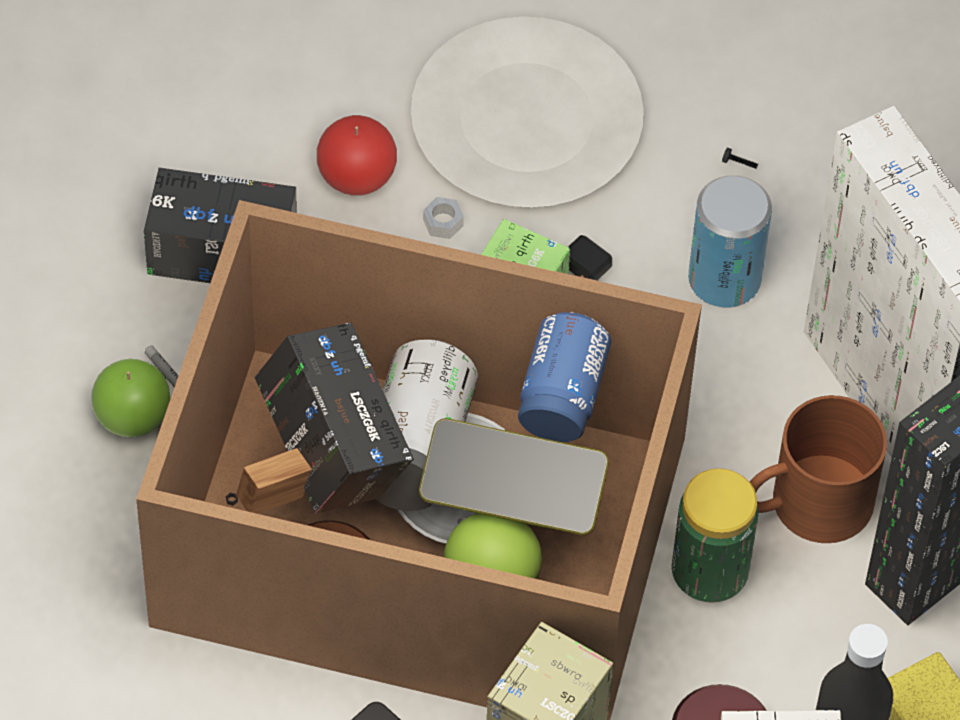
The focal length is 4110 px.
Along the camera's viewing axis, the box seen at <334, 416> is 3.36m out.
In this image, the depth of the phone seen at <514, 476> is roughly 3.41m.
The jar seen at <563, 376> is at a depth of 3.39m.
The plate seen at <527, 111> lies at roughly 3.78m from the camera.
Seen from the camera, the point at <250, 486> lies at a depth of 3.38m.
